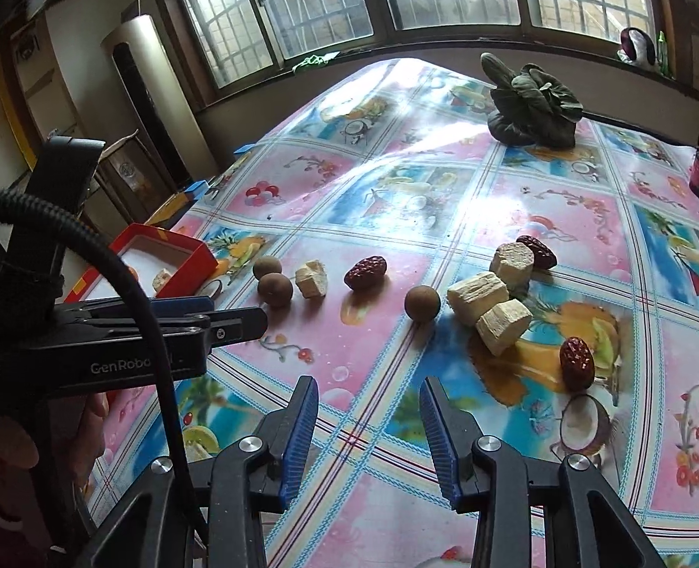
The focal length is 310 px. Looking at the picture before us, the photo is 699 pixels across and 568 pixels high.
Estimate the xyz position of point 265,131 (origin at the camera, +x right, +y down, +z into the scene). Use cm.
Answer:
(-49.8, -90.0, 160.1)

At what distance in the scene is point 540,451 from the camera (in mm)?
107

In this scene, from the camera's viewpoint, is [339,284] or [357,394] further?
[339,284]

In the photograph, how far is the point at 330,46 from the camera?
1.224 meters

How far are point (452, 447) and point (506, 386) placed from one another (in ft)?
0.273

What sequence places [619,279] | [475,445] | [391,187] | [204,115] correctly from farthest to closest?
1. [204,115]
2. [391,187]
3. [619,279]
4. [475,445]

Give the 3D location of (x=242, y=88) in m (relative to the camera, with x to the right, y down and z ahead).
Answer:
(-0.685, -1.249, 1.574)

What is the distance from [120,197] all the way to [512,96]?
183.2 cm

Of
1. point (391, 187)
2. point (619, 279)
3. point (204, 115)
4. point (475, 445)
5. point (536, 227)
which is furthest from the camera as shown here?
point (204, 115)

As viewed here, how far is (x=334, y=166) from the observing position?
364mm

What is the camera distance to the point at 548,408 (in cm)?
12.0

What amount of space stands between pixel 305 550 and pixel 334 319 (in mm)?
141

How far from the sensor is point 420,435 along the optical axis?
0.133 meters

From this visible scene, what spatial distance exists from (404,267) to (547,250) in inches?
3.99

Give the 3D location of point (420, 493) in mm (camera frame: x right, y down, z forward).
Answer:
(31, 94, 112)

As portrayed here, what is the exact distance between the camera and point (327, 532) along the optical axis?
0.108 metres

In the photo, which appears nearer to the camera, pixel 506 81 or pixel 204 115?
pixel 506 81

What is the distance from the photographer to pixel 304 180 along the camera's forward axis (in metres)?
0.360

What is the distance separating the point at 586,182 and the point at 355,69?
1268 millimetres

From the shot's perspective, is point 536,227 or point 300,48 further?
point 300,48

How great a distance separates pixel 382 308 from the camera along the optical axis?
195 millimetres

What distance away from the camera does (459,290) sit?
0.512 ft
